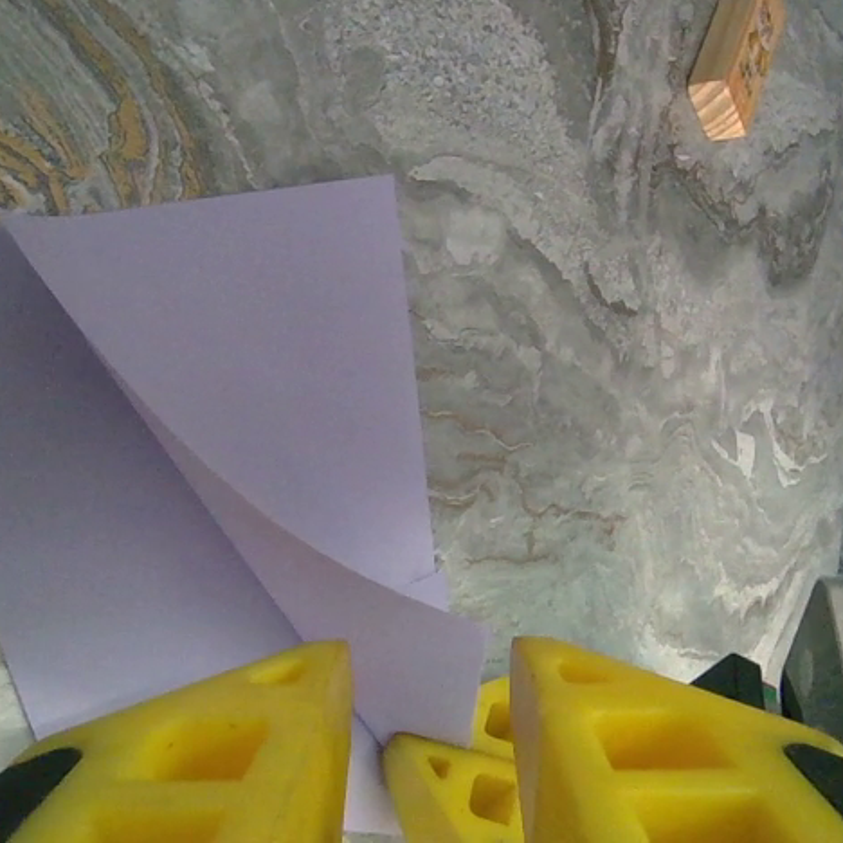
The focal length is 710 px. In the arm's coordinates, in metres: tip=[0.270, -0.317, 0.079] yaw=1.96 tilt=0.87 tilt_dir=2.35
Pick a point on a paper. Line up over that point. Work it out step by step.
Paper: pixel (146, 388)
Where the gripper would land: (188, 564)
Gap right in the image ≈ -0.005 m
Gap up in the image ≈ 0.035 m
Image right, in the arm's axes = (cos(yaw), sin(yaw)) = (cos(1.96), sin(1.96)) = (-0.379, 0.925)
Image up, in the arm's axes = (-sin(yaw), cos(yaw)) = (-0.925, -0.379)
Move = gap right × image right + gap up × image up = -0.005 × (-0.379, 0.925) + 0.035 × (-0.925, -0.379) = (-0.030, -0.018) m
Goal = tip + move = (0.270, -0.317) + (-0.030, -0.018) = (0.240, -0.335) m
Distance to move = √((-0.030)² + (-0.018)²) = 0.035 m
Lined up already (within 0.02 m)? 0.035 ≥ 0.02, so no
